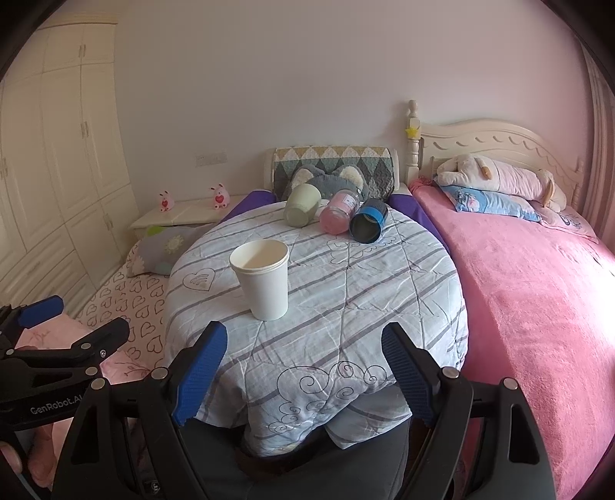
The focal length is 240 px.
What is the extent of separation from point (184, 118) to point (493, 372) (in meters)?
2.04

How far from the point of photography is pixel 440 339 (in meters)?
0.27

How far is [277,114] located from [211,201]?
749 mm

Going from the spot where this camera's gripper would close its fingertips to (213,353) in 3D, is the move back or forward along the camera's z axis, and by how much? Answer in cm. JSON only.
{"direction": "back", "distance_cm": 2.8}

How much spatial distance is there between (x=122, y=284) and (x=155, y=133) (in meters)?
1.17

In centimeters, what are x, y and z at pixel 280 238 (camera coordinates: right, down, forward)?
(-4.8, -5.4, 50.1)

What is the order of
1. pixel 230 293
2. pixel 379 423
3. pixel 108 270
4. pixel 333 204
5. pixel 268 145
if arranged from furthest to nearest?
pixel 108 270
pixel 268 145
pixel 333 204
pixel 230 293
pixel 379 423

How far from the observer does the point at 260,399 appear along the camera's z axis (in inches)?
9.69

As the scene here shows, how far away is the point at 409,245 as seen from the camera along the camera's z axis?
44.2 cm

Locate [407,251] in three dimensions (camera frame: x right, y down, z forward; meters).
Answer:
(0.199, -0.024, 0.423)

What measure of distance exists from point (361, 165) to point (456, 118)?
2.388ft

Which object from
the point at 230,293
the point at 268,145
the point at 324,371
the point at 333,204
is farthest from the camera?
the point at 268,145

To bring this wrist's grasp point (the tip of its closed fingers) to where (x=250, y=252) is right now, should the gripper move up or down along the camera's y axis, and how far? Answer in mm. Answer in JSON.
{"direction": "up", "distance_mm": 51}

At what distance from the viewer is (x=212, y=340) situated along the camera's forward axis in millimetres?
102

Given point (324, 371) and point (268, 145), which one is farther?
point (268, 145)

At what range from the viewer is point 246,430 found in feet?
1.09

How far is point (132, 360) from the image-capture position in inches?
21.42

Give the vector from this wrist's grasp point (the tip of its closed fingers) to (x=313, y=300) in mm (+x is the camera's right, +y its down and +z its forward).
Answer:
(14, 16, 208)

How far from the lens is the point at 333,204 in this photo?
1.581 feet

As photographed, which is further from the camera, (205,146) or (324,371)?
(205,146)

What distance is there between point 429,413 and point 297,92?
1513 millimetres

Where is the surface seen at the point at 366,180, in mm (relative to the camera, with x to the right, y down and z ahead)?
(334, -435, 1156)

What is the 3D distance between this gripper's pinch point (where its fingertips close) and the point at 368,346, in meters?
0.16

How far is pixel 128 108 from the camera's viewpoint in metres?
1.25

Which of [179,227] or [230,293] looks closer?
[230,293]

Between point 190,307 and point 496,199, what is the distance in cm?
138.6

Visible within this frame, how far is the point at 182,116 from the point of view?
1.30 meters
